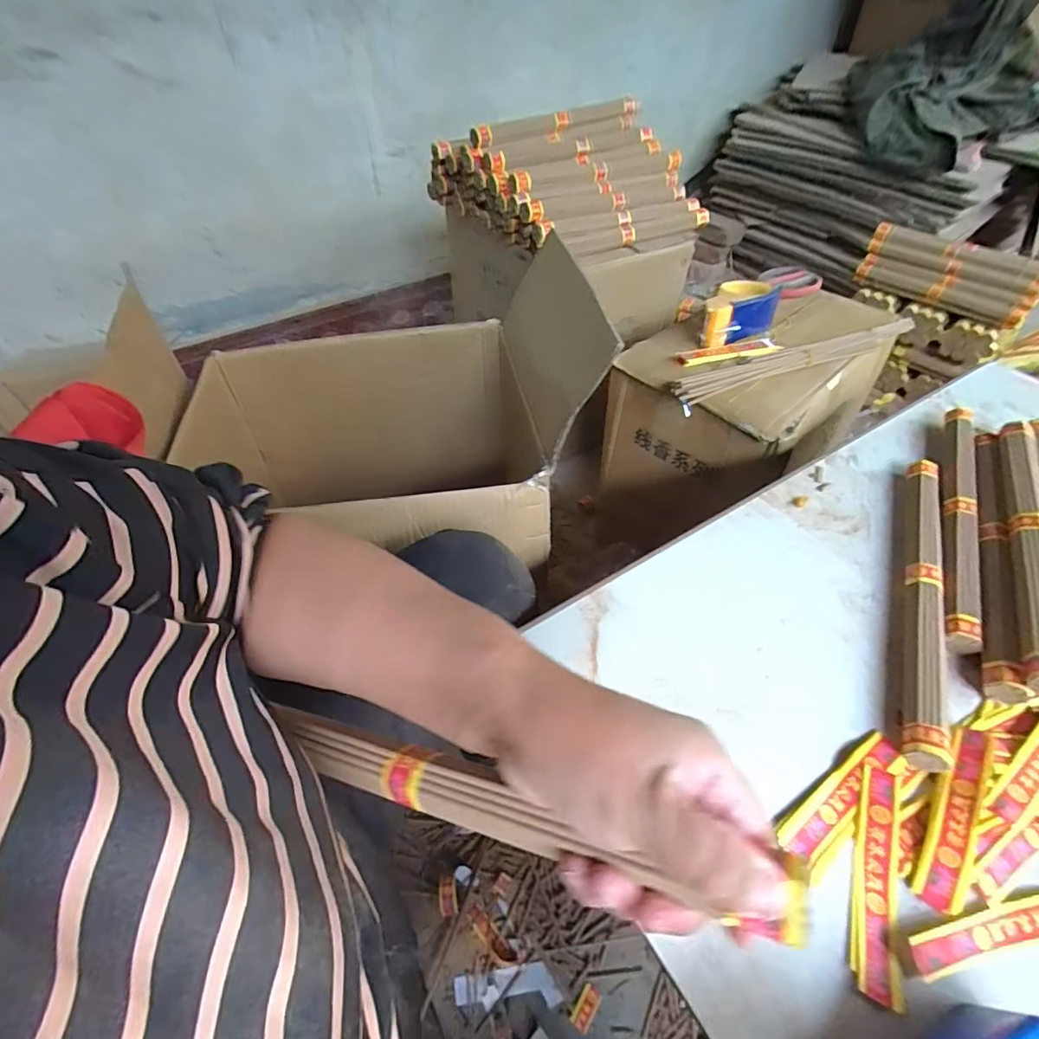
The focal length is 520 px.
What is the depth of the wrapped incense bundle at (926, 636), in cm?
42.3
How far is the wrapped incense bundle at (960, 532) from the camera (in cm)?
49.0
